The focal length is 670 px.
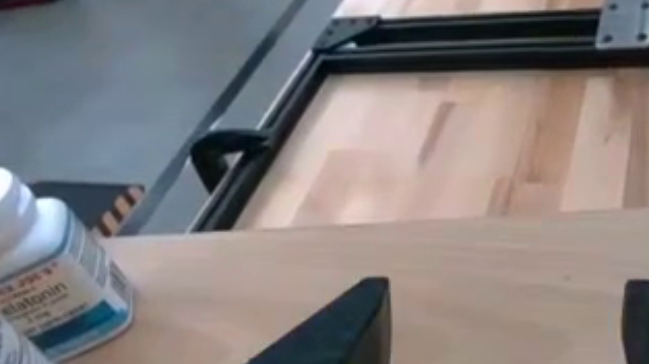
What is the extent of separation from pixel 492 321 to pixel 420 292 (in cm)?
3.5

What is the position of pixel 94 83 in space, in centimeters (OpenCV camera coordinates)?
(-89.2, -38.9, 286.3)

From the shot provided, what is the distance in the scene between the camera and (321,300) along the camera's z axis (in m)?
0.290

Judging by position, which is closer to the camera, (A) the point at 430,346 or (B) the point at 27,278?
(A) the point at 430,346

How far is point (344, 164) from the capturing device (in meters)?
0.596

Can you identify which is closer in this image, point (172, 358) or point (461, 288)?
point (461, 288)

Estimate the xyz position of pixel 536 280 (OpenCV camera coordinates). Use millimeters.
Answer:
(85, 39, 257)

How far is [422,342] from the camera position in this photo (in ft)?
0.841

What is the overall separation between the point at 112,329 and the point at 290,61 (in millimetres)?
2258

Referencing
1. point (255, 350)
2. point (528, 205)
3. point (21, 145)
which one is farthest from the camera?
point (21, 145)

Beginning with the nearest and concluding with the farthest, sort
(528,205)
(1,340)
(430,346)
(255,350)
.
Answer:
(1,340) → (430,346) → (255,350) → (528,205)

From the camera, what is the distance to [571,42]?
0.591 m

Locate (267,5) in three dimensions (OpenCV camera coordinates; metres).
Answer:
(-0.224, -0.740, 2.900)

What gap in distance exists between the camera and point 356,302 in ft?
0.314

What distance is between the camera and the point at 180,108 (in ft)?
8.263

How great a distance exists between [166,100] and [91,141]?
0.290 meters

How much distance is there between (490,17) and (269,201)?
29.2 cm

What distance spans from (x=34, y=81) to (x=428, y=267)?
3.054 m

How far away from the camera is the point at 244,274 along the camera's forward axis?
31.8 centimetres

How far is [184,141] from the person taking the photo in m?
2.350

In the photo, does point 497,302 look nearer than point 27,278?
Yes

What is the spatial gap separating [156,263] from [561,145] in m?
0.331

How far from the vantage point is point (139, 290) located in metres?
0.335
